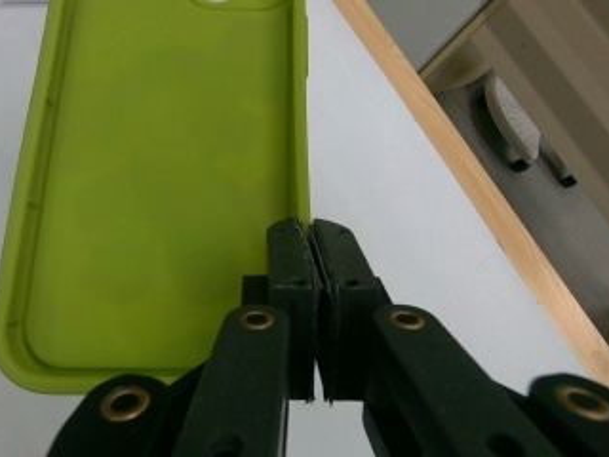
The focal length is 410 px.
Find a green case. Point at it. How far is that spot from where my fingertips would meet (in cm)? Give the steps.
Where the fingertips would meet: pixel (301, 259), depth ≈ 11.2 cm
Green case: pixel (162, 162), depth ≈ 10.7 cm
Forward = object depth - fingertip depth = 10.7 - 11.2 = -0.5 cm
Right of the fingertips ≈ -3.6 cm
Down from the fingertips ≈ -2.5 cm
Distance = √(forward² + right² + down²) = √((-0.5)² + (-3.6)² + (-2.5)²) = 4.4 cm
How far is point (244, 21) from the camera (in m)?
0.120
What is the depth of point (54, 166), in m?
0.105
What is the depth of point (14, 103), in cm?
23.2
